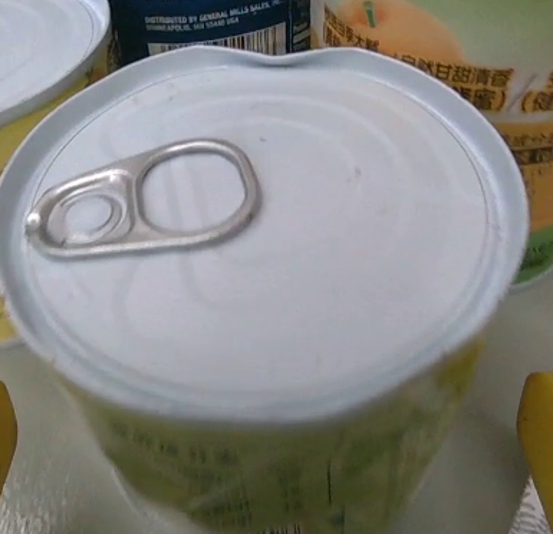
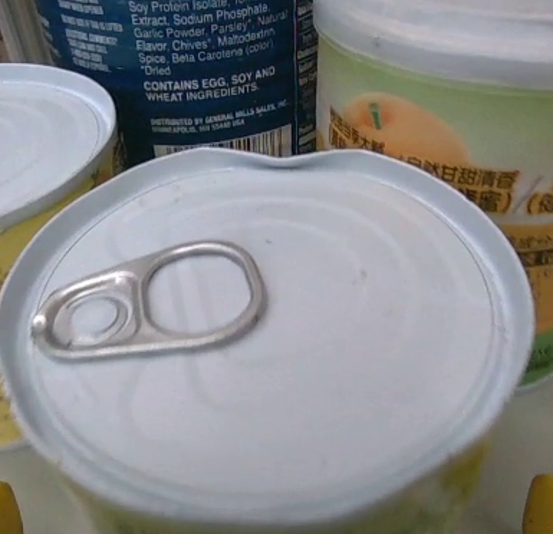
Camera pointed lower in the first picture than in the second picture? yes
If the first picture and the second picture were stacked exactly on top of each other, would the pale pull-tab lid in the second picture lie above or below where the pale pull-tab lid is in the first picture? below
